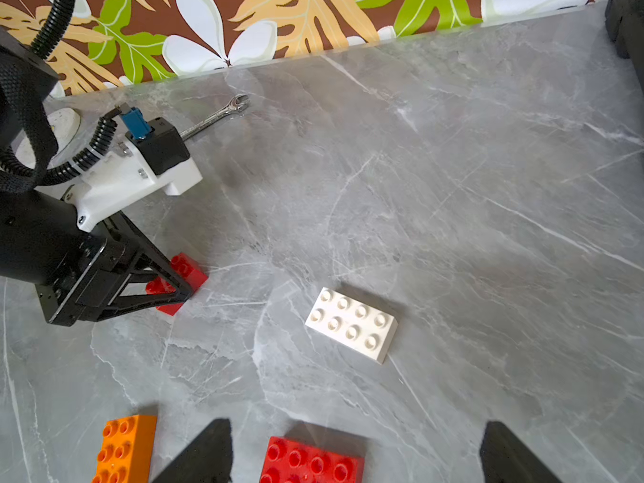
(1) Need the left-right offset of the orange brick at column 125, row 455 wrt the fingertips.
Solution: It comes to 17.9 centimetres to the left.
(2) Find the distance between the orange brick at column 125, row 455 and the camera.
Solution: Around 24.6 centimetres.
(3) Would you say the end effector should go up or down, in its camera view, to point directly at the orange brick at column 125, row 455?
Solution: Go down to aim at the orange brick at column 125, row 455.
